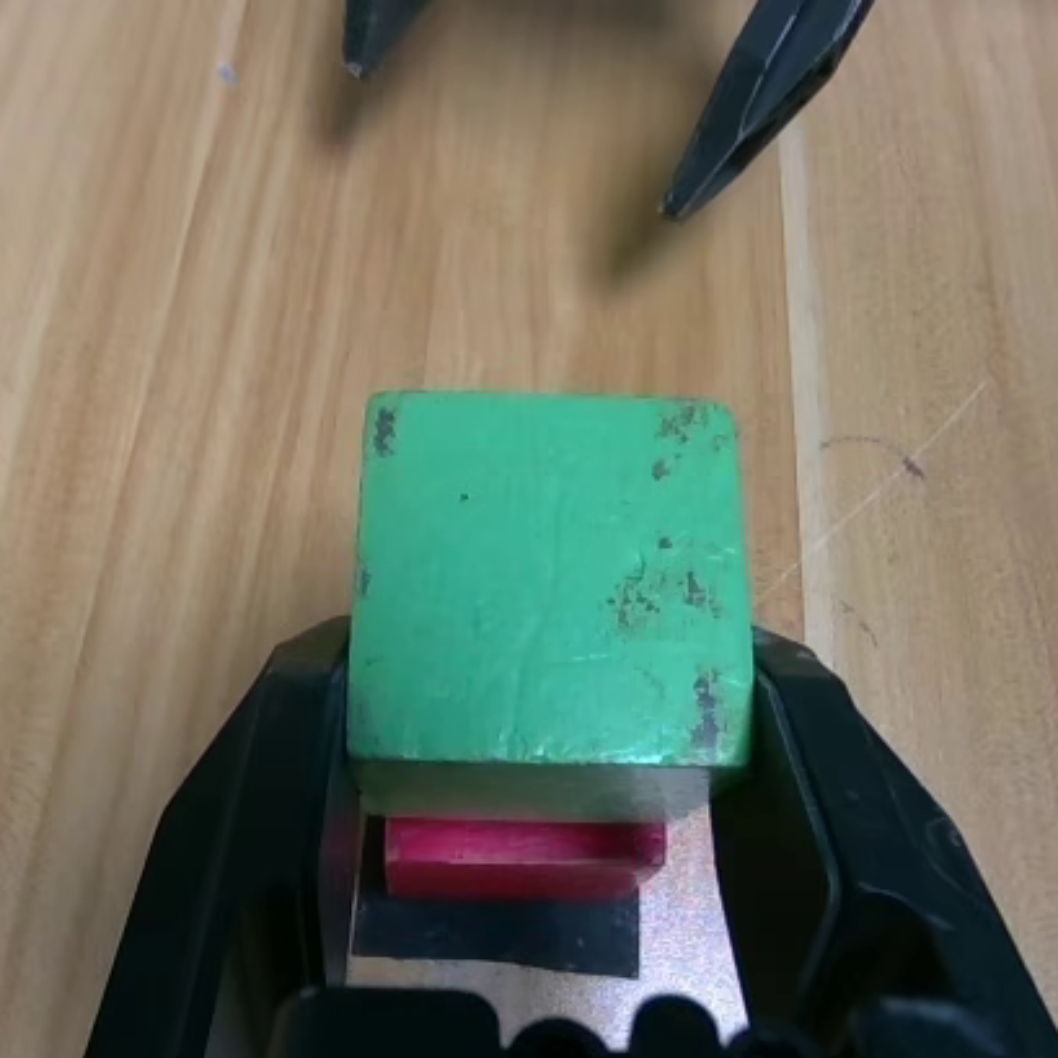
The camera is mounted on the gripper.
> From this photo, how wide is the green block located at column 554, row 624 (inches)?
1.5 in, roughly.
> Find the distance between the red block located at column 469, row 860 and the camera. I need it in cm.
I'd say 14.1 cm.
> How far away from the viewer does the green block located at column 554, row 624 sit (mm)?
Close to 99 mm.
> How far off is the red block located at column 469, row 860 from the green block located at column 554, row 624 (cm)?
approx 5.4 cm
